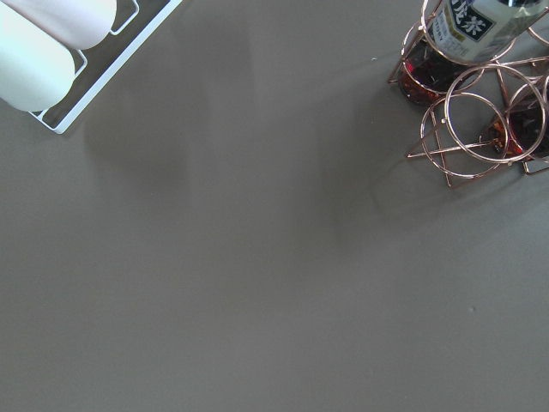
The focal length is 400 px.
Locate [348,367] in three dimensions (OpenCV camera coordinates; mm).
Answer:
(76, 165, 413)

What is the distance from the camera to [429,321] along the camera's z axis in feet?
1.376

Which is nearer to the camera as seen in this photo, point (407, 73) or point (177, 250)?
point (407, 73)

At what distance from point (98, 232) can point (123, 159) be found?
0.085 meters

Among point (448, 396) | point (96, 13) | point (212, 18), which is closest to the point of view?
point (96, 13)

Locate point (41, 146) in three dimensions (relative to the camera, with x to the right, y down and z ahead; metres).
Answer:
(-0.265, -0.070, 0.453)

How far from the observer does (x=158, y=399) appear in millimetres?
409

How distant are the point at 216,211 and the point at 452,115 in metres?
0.289

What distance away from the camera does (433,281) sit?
42.6 cm

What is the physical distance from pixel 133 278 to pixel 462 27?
38.6 cm

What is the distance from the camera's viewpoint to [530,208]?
0.438 metres

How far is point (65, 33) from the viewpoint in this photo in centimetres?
36.7

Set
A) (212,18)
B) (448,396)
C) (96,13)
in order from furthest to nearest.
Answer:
(212,18), (448,396), (96,13)

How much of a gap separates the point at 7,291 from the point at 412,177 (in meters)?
0.458

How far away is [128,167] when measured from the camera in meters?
0.448

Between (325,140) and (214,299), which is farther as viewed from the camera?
(325,140)

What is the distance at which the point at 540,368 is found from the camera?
1.348ft

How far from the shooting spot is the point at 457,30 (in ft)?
1.028

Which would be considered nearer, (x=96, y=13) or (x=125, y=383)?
(x=96, y=13)

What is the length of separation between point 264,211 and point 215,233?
0.191 ft

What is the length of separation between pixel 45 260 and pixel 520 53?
1.931 feet

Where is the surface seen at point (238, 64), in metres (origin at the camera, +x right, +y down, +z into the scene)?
(-0.043, -0.168, 0.467)

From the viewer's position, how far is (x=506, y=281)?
425 mm
